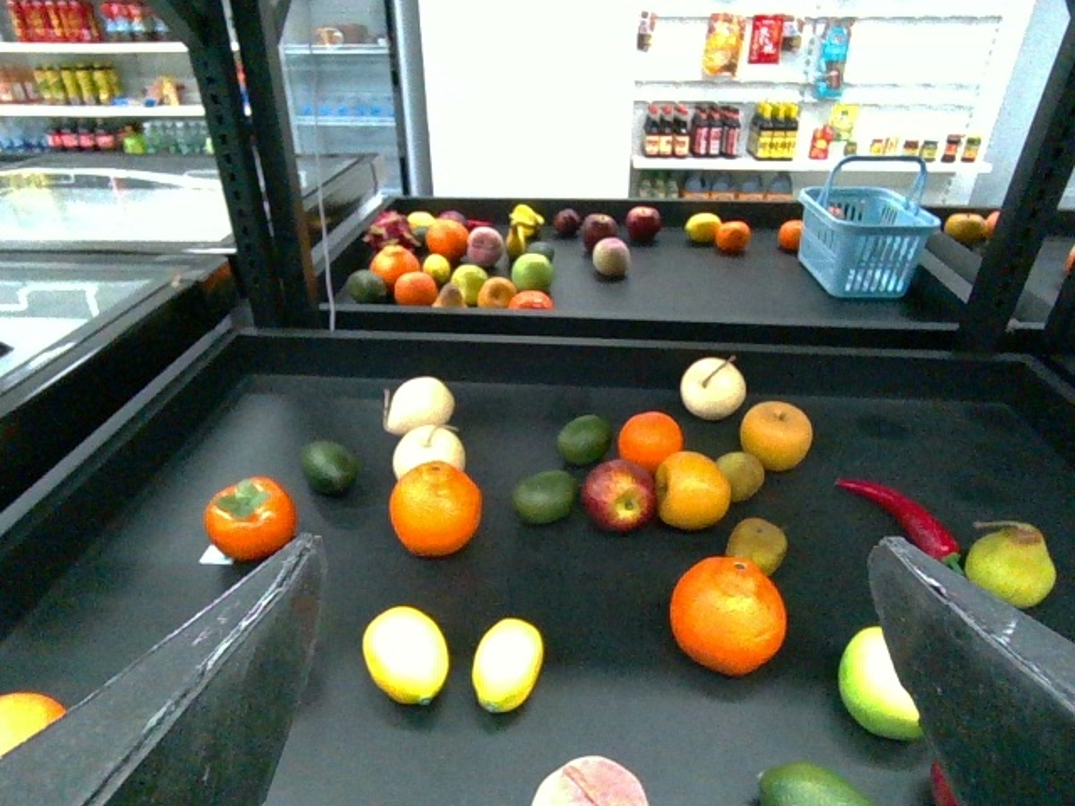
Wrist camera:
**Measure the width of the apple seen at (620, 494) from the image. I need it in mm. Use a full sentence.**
To fit around the apple seen at (620, 494), the fingers should spread 79 millimetres.

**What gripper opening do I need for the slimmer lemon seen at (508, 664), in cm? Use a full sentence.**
Side to side, the width of the slimmer lemon seen at (508, 664) is about 5.7 centimetres.

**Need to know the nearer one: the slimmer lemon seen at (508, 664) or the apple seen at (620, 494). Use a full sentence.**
Comparing the slimmer lemon seen at (508, 664) and the apple seen at (620, 494), the smaller distance from the camera belongs to the slimmer lemon.

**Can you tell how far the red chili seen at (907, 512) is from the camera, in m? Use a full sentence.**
The red chili seen at (907, 512) is at a depth of 0.744 metres.

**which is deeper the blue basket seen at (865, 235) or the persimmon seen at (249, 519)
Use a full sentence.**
Between the blue basket seen at (865, 235) and the persimmon seen at (249, 519), the object deeper in the scene is the blue basket.

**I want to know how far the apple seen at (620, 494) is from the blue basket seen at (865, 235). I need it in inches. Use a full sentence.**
The 3D distance between the apple seen at (620, 494) and the blue basket seen at (865, 235) comes to 37.7 inches.

